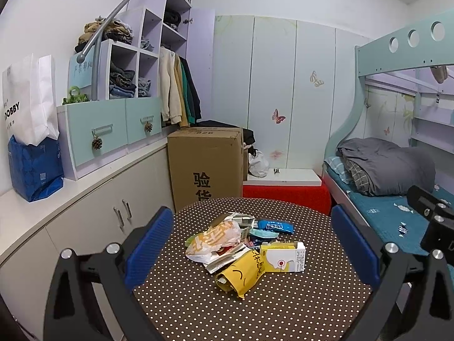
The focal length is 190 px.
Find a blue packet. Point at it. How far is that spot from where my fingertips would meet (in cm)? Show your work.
Where the fingertips would meet: at (250, 202), depth: about 13.1 cm
Blue packet: at (275, 226), depth: about 48.0 cm
Forward = object depth - fingertip depth = 48.0 - 13.1 = 34.9 cm
Right of the fingertips: about 6.5 cm
Down from the fingertips: about 16.1 cm
Total distance = sqrt(forward^2 + right^2 + down^2) = sqrt(34.9^2 + 6.5^2 + 16.1^2) = 39.0 cm
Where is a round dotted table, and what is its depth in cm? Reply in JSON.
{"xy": [281, 303], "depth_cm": 26.7}
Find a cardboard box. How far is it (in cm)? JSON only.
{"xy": [205, 162], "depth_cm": 113.0}
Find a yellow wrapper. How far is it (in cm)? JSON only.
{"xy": [240, 275], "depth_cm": 28.5}
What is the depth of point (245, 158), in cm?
156.2
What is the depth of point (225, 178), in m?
1.160
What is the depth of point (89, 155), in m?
0.591
